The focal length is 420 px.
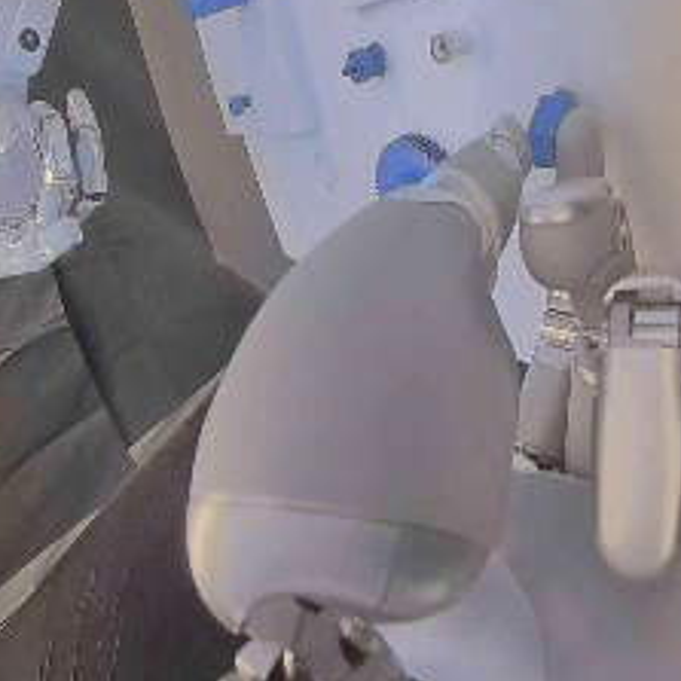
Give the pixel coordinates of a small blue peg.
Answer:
[548, 123]

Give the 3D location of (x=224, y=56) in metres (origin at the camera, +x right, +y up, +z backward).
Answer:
(-0.105, 0.174, -0.306)

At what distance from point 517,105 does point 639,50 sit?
53 mm

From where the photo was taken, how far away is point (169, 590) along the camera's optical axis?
85.1 centimetres

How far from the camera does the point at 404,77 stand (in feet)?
0.581

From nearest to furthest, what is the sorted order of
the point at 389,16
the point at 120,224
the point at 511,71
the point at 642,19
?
the point at 642,19
the point at 511,71
the point at 389,16
the point at 120,224

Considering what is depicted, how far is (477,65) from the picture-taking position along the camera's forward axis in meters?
0.140

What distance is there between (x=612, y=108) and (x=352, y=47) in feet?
0.455

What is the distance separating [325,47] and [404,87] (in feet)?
0.209

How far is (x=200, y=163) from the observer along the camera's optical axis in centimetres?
59.1

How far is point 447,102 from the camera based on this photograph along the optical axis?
163 mm

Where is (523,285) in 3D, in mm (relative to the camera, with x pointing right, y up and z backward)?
(89, 20, -188)

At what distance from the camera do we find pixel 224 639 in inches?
28.73

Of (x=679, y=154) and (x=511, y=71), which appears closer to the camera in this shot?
(x=679, y=154)

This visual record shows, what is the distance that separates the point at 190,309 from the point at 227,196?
83.6 centimetres

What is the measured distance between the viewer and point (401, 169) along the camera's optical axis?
0.194 metres

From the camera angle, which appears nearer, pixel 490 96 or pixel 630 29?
pixel 630 29

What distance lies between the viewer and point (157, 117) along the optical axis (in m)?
1.054
